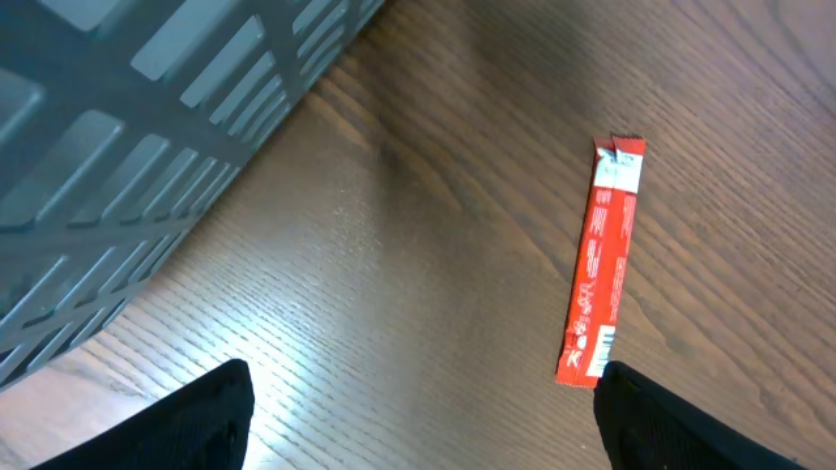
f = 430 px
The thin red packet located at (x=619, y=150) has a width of 3.0 centimeters.
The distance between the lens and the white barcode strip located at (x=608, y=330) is 25.9 centimeters.
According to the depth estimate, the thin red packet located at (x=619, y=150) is 26.3 centimeters from the camera.
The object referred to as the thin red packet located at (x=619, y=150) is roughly 15.7 centimeters long.
